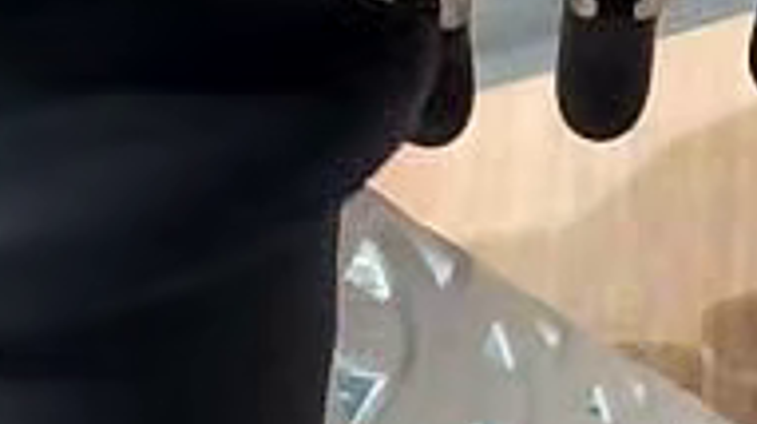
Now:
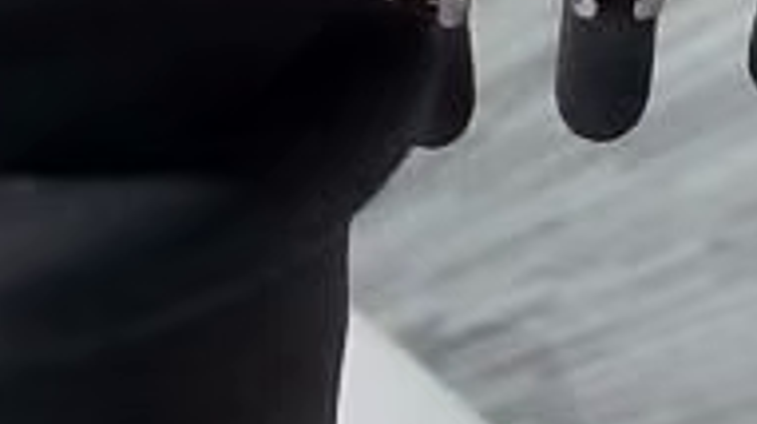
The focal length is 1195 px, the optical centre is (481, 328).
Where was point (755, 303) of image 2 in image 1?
out of view
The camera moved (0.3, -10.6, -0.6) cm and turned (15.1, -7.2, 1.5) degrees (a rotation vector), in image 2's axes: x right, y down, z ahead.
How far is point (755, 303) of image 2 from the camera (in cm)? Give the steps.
Match in image 1: out of view, so can't triangulate
Estimated depth ≈ 102.1 cm
